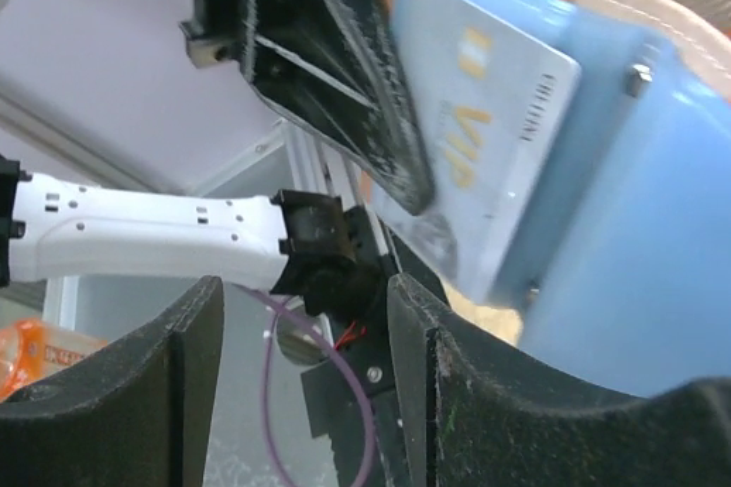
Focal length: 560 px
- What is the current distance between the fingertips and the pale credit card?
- Approximately 6.8 cm.
